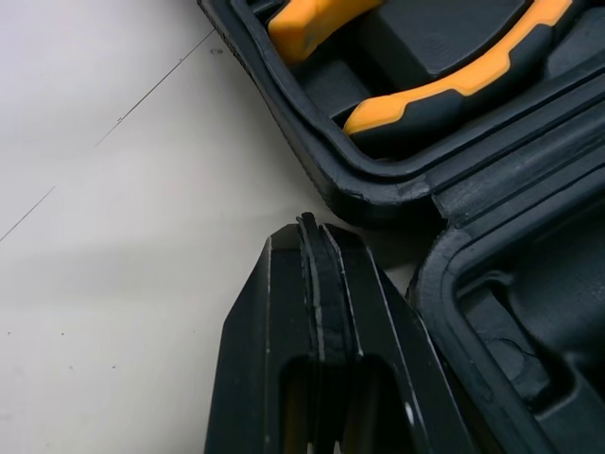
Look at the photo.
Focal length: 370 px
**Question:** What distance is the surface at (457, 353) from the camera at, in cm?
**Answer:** about 7 cm

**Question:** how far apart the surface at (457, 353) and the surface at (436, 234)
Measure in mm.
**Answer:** about 37 mm

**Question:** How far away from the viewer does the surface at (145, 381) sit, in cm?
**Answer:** about 10 cm

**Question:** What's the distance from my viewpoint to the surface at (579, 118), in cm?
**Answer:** about 8 cm

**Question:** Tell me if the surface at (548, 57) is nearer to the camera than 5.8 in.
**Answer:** yes

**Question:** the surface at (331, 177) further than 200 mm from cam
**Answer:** no

